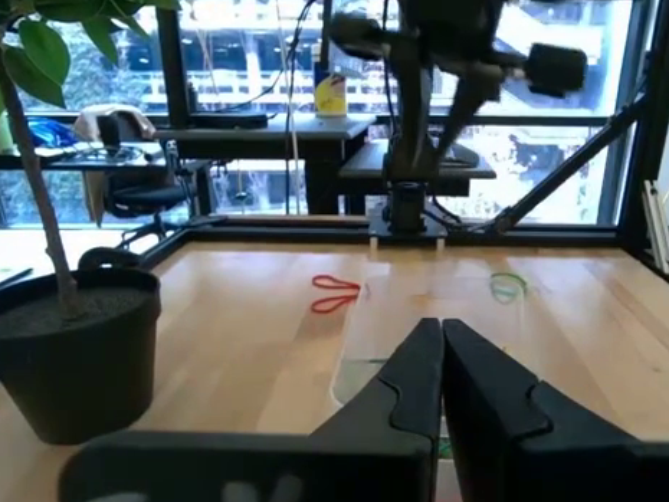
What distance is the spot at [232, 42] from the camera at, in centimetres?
I'd estimate 288.7 centimetres.
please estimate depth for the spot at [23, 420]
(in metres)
Its depth is about 0.384 metres.
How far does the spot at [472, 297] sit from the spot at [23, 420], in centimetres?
Roughly 45.4 centimetres.
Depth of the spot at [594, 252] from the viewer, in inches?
Somewhere near 27.5 inches.
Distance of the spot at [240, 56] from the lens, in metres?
Around 2.909 metres.
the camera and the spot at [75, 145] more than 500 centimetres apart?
No
